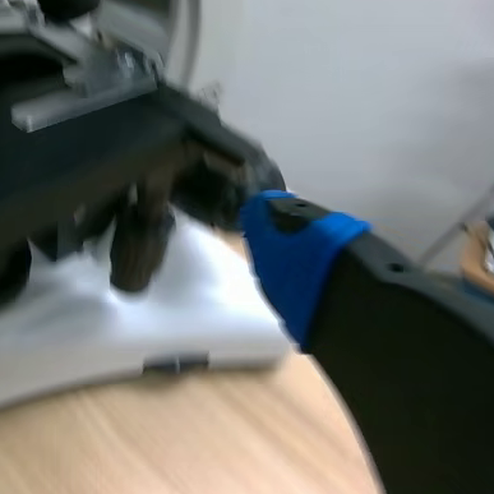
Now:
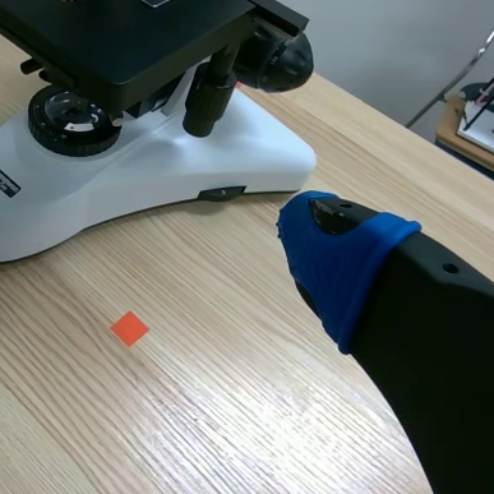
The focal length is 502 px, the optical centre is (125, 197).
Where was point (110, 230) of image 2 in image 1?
[19, 413]
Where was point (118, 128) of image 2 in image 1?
[25, 279]
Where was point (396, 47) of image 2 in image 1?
[407, 173]
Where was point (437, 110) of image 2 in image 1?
[459, 242]
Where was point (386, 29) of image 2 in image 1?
[394, 155]
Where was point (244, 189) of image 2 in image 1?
[208, 358]
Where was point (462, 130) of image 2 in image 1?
[491, 265]
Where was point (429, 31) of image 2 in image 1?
[440, 157]
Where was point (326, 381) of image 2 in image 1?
out of view
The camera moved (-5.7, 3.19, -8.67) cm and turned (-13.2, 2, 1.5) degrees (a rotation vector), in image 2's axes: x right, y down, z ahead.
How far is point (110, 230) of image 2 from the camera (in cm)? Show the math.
Match in image 1: (19, 413)
Lens distortion: small
With the camera's turn undone = (19, 413) rotated by (13.2, -2, -1.5) degrees = (12, 290)
Disparity in x = 12 − 110 = -98 px
Pixels from centre = 12 − 125 = -113 px
Depth = (focal length × move right − pixels from centre × move ahead) / disparity = (502 × (-5.7) − (-113) × (-8.67)) / (-98) = (-2861.4 − 979.71) / (-98) = -3841.11 / (-98) = 39.2 cm
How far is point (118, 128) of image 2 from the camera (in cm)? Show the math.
Match in image 1: (25, 279)
Lens distortion: small
With the camera's turn undone = (25, 279) rotated by (13.2, -2, -1.5) degrees = (8, 166)
Disparity in x = 8 − 118 = -110 px
Pixels from centre = 8 − 125 = -117 px
Depth = (focal length × move right − pixels from centre × move ahead) / disparity = (502 × (-5.7) − (-117) × (-8.67)) / (-110) = (-2861.4 − 1014.39) / (-110) = -3875.79 / (-110) = 35.2 cm
